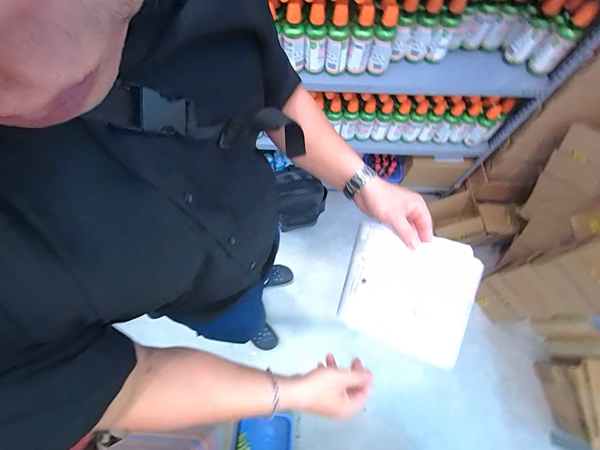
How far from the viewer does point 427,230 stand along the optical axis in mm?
371

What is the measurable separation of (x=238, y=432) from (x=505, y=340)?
1.221 meters

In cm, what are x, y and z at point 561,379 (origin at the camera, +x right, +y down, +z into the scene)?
(104.8, 61.8, 104.8)

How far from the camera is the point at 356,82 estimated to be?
3.058 ft

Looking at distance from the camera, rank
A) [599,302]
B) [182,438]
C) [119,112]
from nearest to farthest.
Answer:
1. [119,112]
2. [182,438]
3. [599,302]

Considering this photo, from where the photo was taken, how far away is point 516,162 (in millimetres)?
1091

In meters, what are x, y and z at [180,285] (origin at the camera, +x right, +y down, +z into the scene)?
(-0.122, 0.062, 0.266)

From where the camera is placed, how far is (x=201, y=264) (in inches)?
10.86

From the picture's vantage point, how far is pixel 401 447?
1.107m

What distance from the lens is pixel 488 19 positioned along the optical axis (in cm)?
83.9

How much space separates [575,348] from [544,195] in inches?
28.18

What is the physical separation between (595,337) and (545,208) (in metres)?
0.564

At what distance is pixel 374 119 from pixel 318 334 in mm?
1001

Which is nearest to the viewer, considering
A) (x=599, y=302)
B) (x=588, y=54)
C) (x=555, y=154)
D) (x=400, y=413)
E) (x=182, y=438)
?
(x=182, y=438)

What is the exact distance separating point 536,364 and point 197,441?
1.376 metres

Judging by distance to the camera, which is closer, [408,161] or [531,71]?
[531,71]

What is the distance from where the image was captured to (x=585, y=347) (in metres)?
1.116

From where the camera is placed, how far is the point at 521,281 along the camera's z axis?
1.041 metres

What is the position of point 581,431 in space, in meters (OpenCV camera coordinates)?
(1.068, 0.785, 0.992)

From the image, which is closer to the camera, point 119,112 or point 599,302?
point 119,112

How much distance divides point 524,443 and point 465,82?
1.450 m

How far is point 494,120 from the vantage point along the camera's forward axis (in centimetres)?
103.2

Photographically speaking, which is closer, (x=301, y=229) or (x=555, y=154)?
(x=555, y=154)
